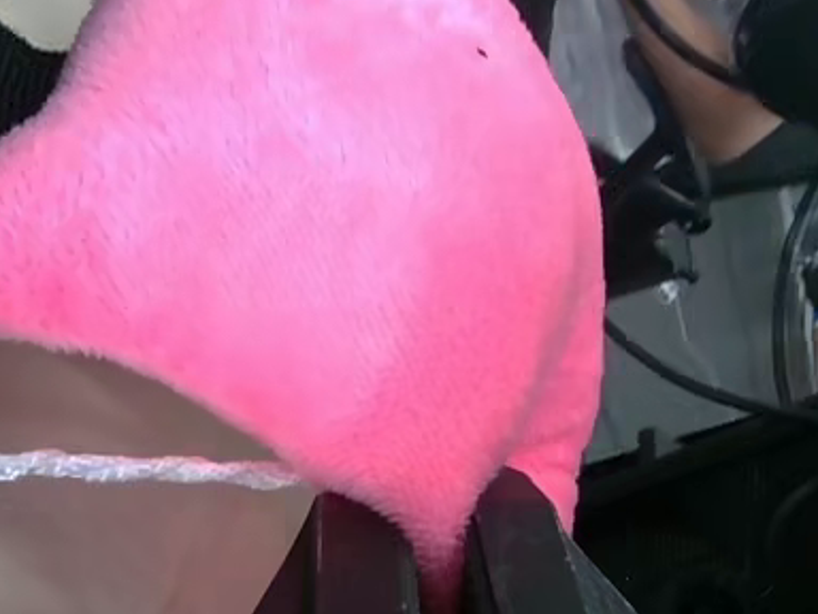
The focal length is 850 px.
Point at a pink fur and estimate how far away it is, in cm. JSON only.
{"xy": [299, 195], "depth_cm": 7.7}
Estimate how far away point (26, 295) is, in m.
0.07
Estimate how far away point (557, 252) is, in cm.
8.9
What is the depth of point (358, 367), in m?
0.07
